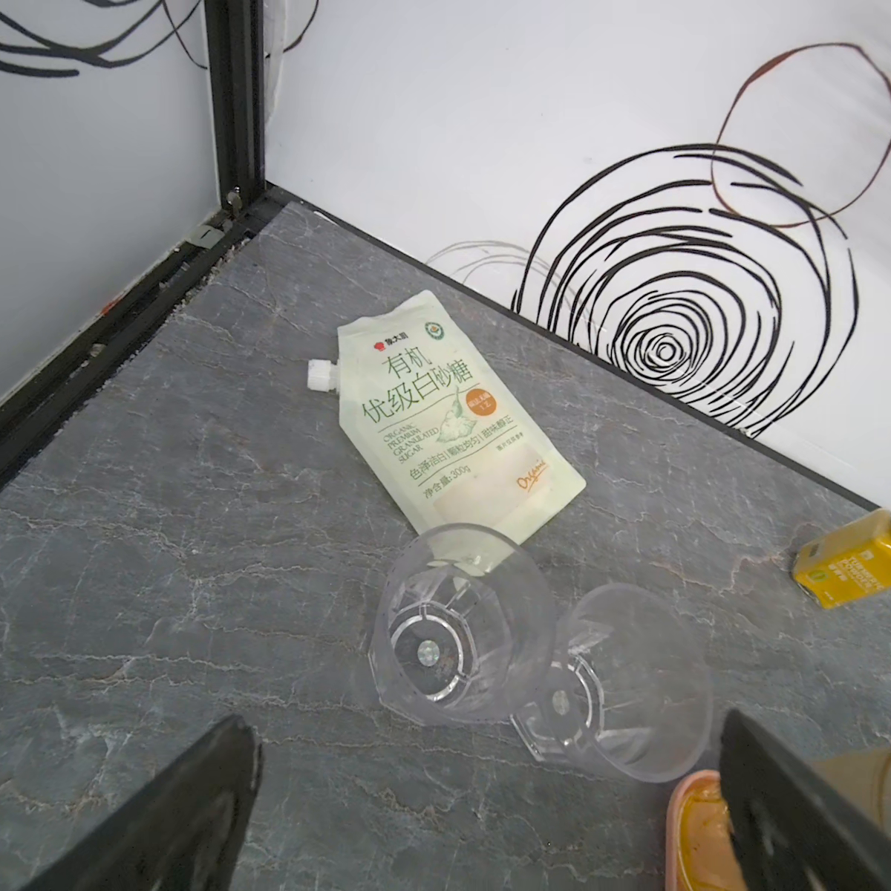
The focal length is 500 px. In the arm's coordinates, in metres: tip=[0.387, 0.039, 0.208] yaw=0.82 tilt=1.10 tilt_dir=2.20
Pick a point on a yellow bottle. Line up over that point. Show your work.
Yellow bottle: at (877, 552)
Going straight down, the gripper lands at: (344, 790)
Error right in the picture ~ 0.365 m
Error up in the picture ~ 0.139 m
Picture right, in the arm's axes = (cos(yaw), sin(yaw)) = (cos(0.82), sin(0.82)) = (0.682, 0.731)
Picture up, in the arm's axes = (-sin(yaw), cos(yaw)) = (-0.731, 0.682)
Move = error right * picture right + error up * picture up = 0.365 * (0.682, 0.731) + 0.139 * (-0.731, 0.682) = (0.147, 0.362) m
Target = tip + move = (0.387, 0.039) + (0.147, 0.362) = (0.534, 0.401) m
Distance to move = sqrt(0.147**2 + 0.362**2) = 0.391 m
Lined up already (within 0.02 m)? 0.391 >= 0.02, so no
